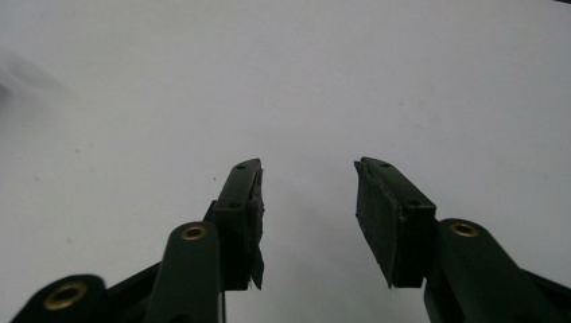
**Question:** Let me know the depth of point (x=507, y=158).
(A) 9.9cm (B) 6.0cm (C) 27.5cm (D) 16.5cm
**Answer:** (D) 16.5cm

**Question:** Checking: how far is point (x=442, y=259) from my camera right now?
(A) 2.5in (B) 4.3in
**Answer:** (A) 2.5in

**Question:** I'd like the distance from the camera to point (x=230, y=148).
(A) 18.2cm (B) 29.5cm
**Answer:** (A) 18.2cm

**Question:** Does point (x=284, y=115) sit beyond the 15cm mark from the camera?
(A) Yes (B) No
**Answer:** (A) Yes

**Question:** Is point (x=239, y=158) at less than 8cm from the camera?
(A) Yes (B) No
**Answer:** (B) No

